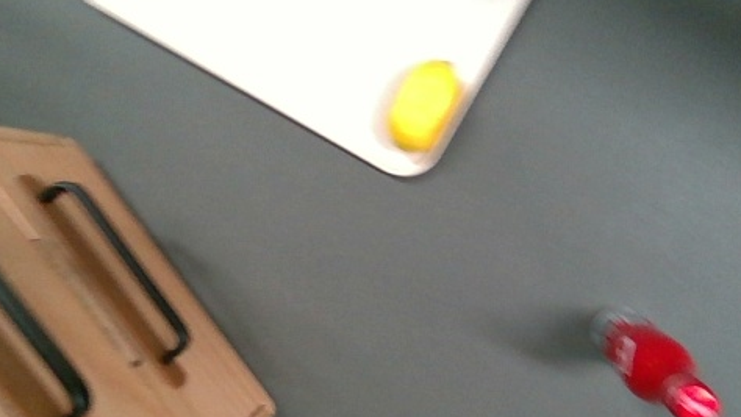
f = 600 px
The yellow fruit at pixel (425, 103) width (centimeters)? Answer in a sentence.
A grasp on the yellow fruit at pixel (425, 103) requires a jaw opening of about 5.3 cm.

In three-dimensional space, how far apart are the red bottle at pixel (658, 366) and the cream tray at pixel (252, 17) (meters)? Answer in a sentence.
The actual distance between the red bottle at pixel (658, 366) and the cream tray at pixel (252, 17) is close to 0.461 m.

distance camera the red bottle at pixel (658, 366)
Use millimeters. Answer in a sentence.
From where the picture was taken, the red bottle at pixel (658, 366) is about 441 mm away.

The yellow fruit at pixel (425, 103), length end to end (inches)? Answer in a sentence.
The object referred to as the yellow fruit at pixel (425, 103) is roughly 3.2 in long.

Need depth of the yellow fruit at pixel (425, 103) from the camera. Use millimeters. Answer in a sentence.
The camera sees the yellow fruit at pixel (425, 103) at a depth of 510 mm.

